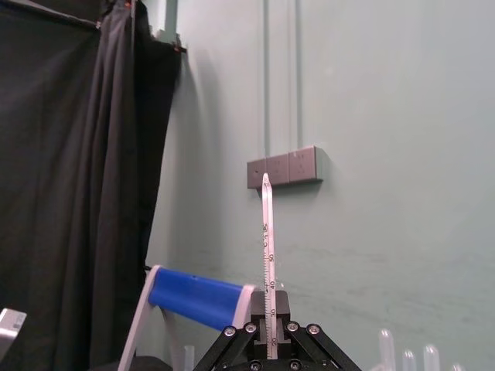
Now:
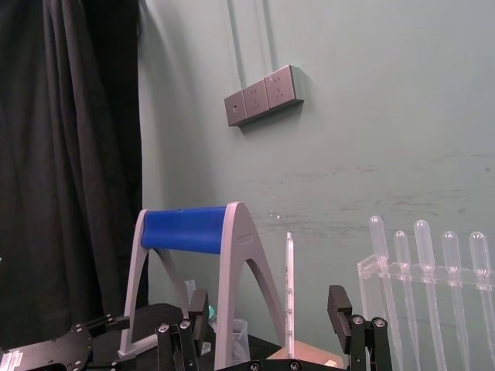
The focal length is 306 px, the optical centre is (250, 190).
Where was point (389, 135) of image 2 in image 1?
[401, 230]
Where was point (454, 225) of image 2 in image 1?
[459, 333]
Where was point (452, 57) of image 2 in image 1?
[468, 172]
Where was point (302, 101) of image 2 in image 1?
[322, 181]
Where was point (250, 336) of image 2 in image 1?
out of view
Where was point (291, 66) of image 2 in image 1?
[315, 147]
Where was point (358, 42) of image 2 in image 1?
[381, 139]
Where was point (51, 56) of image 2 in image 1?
[95, 97]
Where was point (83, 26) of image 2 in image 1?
[130, 77]
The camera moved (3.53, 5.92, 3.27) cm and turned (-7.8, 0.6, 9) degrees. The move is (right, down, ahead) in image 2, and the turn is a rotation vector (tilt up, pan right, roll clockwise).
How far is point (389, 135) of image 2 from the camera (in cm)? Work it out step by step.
Match in image 1: (401, 230)
Lens distortion: small
With the camera's turn undone = (401, 230) rotated by (7.8, -0.6, -9) degrees = (398, 165)
Parallax in y = 165 − 135 = 30 px
Pixels from centre = 165 − 190 = -25 px
Depth = (focal length × move down − pixels from centre × move ahead) / parallax = (306 × 5.92 − (-25) × 3.27) / 30 = (1811.52 − (-81.75)) / 30 = 1893.27 / 30 = 63.1 cm
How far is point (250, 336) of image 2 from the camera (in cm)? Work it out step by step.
Match in image 1: out of view, so can't triangulate
Estimated depth ≈ 60.2 cm
